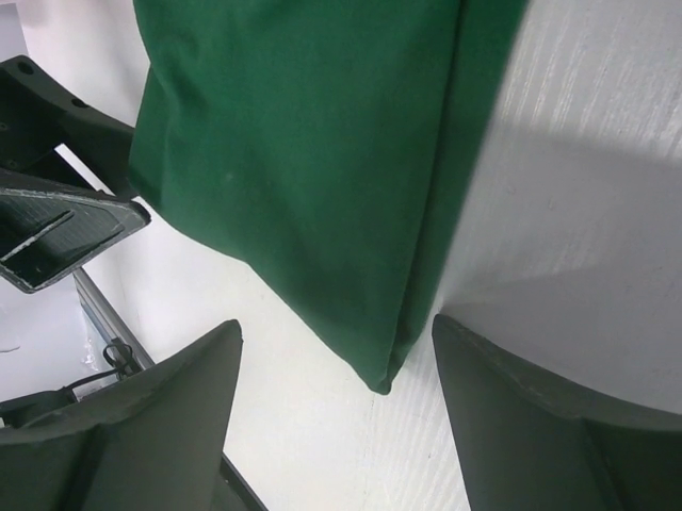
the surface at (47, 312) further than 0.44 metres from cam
yes

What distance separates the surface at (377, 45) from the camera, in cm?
~11.9 centimetres

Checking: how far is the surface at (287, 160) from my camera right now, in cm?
~16.5 centimetres

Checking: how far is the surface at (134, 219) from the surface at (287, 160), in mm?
~103 millimetres

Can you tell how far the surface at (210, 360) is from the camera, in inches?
~4.6 inches

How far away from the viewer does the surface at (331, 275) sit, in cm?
~16.5 centimetres

